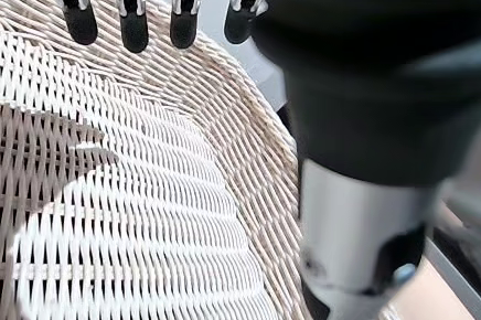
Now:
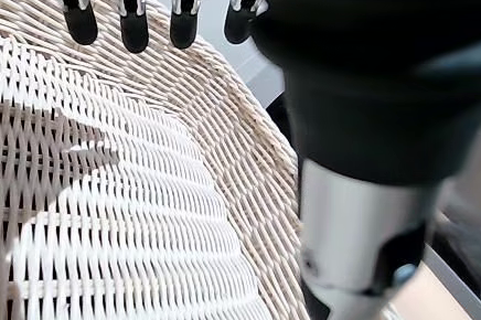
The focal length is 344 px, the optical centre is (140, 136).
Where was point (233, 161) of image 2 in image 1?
[243, 162]
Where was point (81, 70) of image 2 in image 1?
[101, 74]
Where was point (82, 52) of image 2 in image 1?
[102, 57]
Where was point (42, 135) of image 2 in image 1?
[62, 135]
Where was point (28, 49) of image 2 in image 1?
[55, 55]
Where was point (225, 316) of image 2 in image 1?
[229, 306]
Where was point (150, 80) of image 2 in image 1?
[166, 83]
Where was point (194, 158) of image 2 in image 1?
[206, 158]
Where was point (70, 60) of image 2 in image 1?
[91, 65]
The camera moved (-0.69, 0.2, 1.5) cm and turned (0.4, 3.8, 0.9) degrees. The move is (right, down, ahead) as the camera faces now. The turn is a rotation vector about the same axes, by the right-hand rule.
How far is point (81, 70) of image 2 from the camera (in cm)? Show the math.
Match in image 1: (101, 74)
Lens distortion: small
Corrected for the turn = (101, 74) rotated by (-0.4, -3.8, -0.9) degrees = (77, 77)
Disparity in y = 77 - 70 = 7 px, too small to triangulate
Estimated depth ≈ 22.9 cm
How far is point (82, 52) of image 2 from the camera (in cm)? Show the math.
Match in image 1: (102, 57)
Lens distortion: small
Corrected for the turn = (102, 57) rotated by (-0.4, -3.8, -0.9) degrees = (78, 60)
Disparity in y = 60 - 52 = 8 px, too small to triangulate
Estimated depth ≈ 22.6 cm
